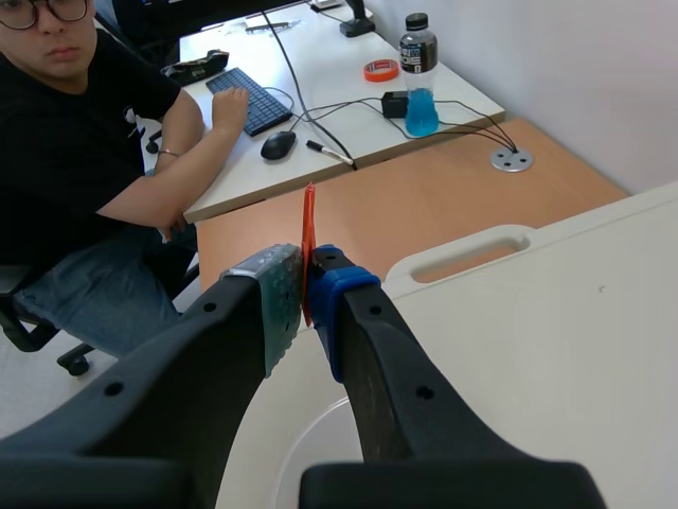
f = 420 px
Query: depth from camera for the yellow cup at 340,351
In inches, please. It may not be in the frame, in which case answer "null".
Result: null
